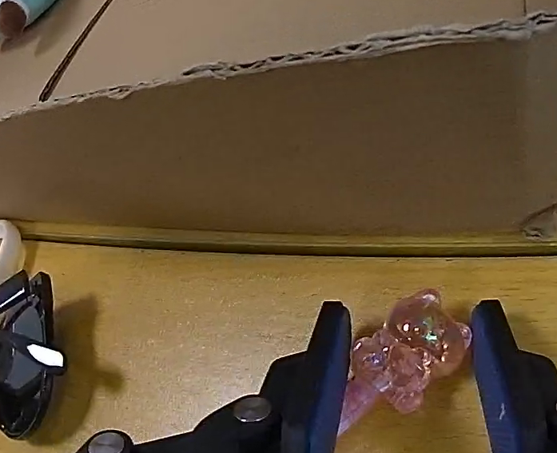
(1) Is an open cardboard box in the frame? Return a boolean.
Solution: True
